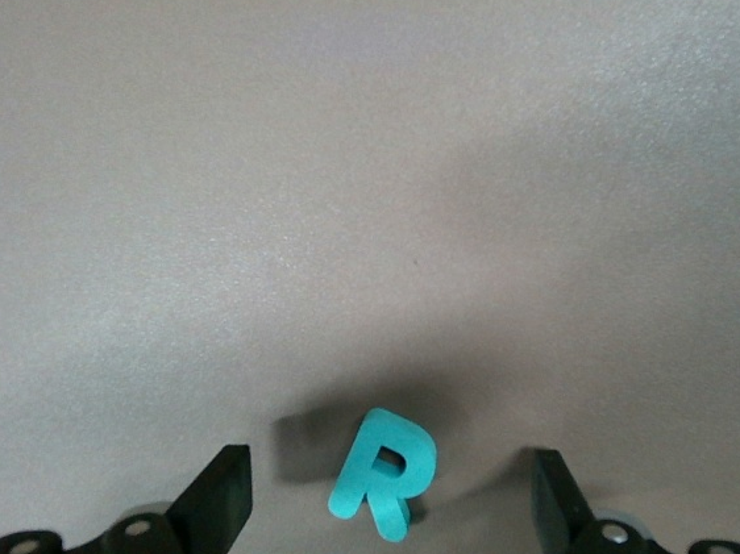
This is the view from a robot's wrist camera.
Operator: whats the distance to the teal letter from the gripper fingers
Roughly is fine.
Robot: 2 centimeters
